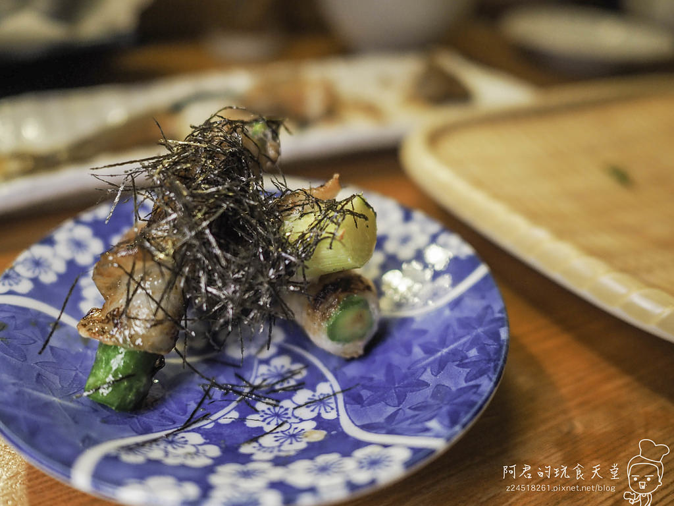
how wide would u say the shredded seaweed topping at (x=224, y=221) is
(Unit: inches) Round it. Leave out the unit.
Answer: 2
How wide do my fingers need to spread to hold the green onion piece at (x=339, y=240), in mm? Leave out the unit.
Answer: 23
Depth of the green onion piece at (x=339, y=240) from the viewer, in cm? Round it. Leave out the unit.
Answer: 22
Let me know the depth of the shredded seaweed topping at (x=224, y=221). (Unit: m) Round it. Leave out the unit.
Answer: 0.23
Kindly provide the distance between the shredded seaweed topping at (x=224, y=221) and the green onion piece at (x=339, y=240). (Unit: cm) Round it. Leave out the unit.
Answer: 3
